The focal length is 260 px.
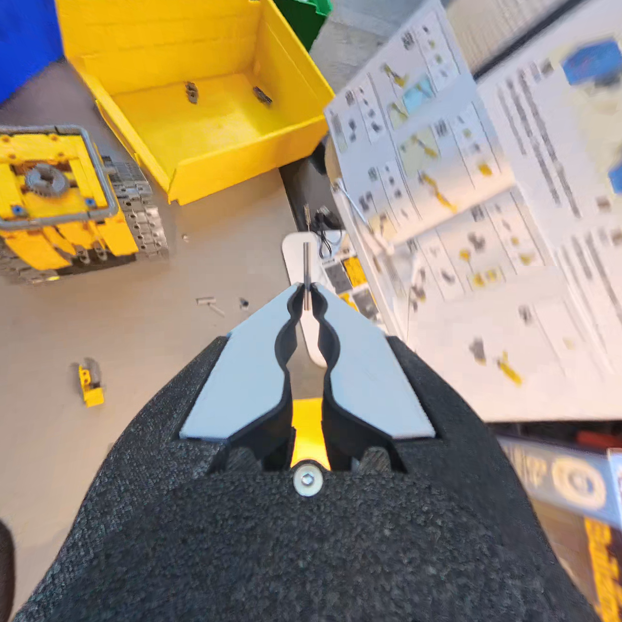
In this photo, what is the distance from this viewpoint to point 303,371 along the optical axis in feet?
1.30

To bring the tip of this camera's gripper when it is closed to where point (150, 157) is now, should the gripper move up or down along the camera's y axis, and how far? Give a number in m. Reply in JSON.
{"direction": "up", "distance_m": 0.178}

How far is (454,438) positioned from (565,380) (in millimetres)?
221

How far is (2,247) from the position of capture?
24.8 centimetres

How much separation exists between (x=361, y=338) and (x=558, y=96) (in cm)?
24.2

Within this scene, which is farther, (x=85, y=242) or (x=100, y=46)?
(x=100, y=46)

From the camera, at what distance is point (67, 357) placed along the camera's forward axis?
0.29m

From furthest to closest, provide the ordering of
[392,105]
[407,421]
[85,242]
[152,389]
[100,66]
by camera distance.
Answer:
[100,66] > [152,389] > [85,242] > [392,105] > [407,421]

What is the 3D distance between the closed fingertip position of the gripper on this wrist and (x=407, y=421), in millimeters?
99

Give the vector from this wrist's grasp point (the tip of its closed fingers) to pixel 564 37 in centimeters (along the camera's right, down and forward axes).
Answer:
(17.3, -17.2, 2.6)

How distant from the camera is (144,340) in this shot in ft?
1.07

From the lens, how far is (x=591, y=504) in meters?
0.27

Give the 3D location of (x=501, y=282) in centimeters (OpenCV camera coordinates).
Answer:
(16.1, -2.4, 22.0)

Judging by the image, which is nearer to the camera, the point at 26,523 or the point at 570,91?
the point at 570,91

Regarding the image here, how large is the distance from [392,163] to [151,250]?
0.29m

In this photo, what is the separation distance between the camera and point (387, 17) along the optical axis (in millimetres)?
1964

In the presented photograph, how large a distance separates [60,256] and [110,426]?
0.621 feet

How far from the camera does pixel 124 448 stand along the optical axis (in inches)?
2.38

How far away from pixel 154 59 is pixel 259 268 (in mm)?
326

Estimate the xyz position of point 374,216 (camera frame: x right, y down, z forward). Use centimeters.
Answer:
(6.3, -9.4, 26.1)

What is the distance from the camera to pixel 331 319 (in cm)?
10.5

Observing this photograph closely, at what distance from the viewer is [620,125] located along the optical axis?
171mm

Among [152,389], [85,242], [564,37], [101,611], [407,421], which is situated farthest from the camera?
[152,389]

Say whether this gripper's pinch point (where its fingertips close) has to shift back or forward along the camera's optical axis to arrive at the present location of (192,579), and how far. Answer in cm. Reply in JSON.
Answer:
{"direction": "back", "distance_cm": 11.3}

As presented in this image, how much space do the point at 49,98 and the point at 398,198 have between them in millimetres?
471

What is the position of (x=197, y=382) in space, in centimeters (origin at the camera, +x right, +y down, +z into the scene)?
(-3.3, 2.1, 7.7)

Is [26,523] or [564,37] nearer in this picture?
[564,37]
